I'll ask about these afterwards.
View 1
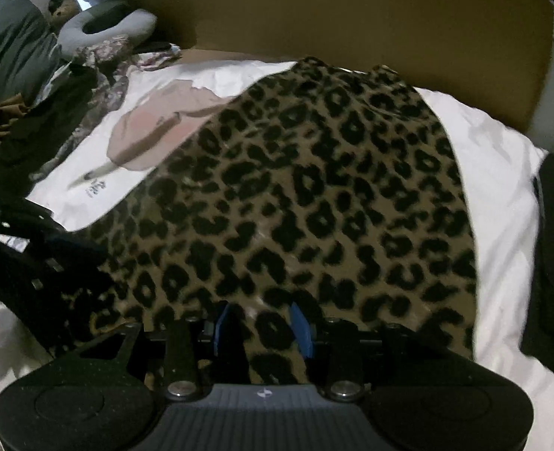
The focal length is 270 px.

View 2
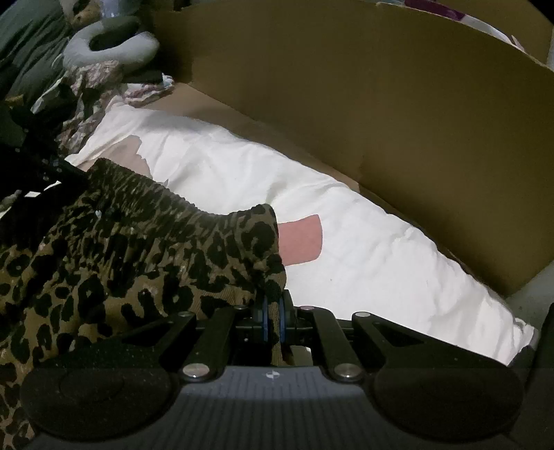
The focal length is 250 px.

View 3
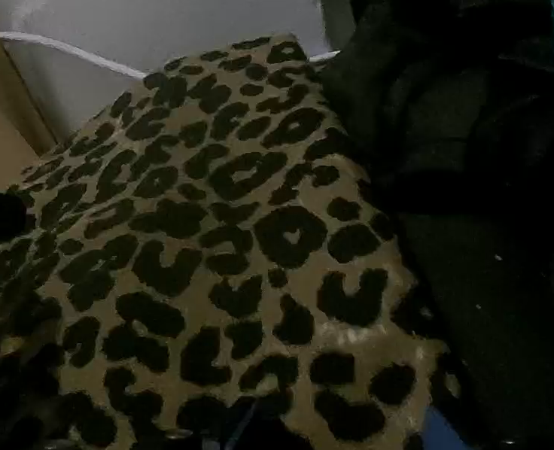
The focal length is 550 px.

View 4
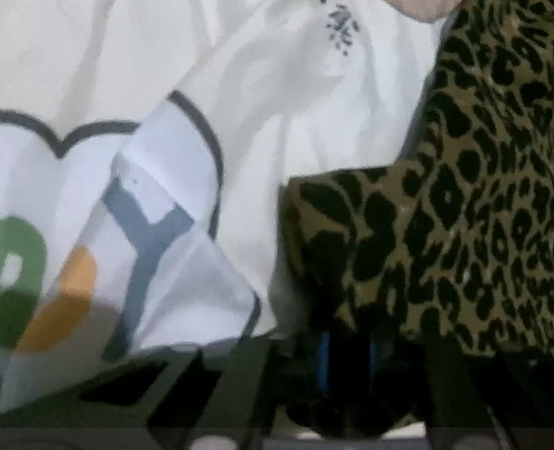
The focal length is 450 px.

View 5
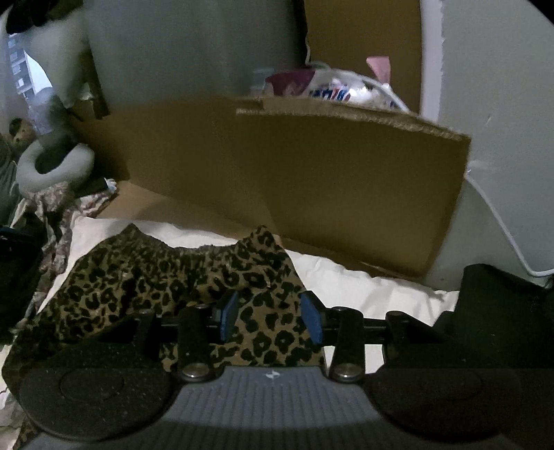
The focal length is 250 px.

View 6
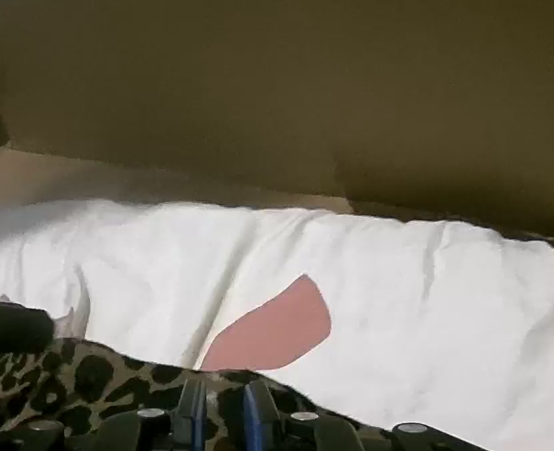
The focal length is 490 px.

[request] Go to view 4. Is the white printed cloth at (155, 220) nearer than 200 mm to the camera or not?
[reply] yes
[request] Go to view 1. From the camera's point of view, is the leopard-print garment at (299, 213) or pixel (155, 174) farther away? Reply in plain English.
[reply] Pixel (155, 174) lies farther out.
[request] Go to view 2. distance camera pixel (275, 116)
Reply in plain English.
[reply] Around 373 mm.
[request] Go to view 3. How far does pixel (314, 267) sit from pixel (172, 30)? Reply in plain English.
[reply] Roughly 216 mm.
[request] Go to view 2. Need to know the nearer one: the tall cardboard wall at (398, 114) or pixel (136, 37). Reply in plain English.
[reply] Should be the tall cardboard wall at (398, 114).
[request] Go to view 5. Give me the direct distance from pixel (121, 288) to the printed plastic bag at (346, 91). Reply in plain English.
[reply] ~386 mm
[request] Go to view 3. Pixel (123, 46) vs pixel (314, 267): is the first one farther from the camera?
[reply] yes
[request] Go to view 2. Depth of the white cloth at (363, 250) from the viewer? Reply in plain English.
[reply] Roughly 220 mm from the viewpoint.
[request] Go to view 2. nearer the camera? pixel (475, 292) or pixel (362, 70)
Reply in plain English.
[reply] Should be pixel (475, 292).
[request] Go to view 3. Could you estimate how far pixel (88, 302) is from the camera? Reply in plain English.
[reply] 211 mm or so.
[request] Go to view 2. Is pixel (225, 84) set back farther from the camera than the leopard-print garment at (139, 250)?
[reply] yes
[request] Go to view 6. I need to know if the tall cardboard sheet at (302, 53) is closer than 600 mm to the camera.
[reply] yes
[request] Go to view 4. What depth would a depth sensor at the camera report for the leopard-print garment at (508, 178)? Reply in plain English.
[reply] Roughly 231 mm from the viewpoint.
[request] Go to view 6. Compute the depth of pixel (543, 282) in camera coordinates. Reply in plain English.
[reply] Looks like 245 mm.
